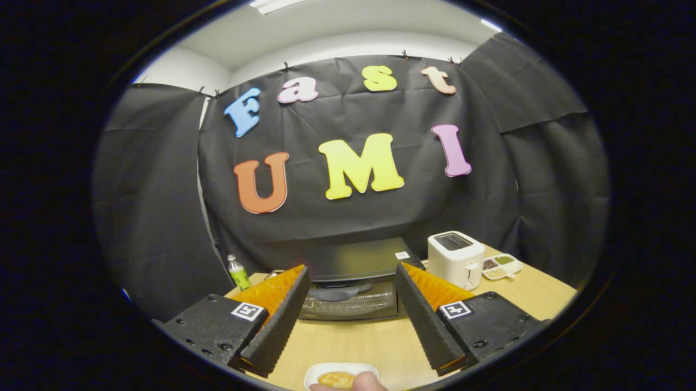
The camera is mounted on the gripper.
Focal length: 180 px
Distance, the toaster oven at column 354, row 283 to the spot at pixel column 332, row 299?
Estimated: 59 mm.
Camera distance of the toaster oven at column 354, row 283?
Maybe 308 mm.
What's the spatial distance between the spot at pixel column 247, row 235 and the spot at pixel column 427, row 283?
approx 854 mm
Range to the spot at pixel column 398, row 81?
Roughly 764 mm from the viewpoint.
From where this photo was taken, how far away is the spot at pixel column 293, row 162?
I'd estimate 759 mm.
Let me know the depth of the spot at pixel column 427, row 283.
101 mm from the camera.
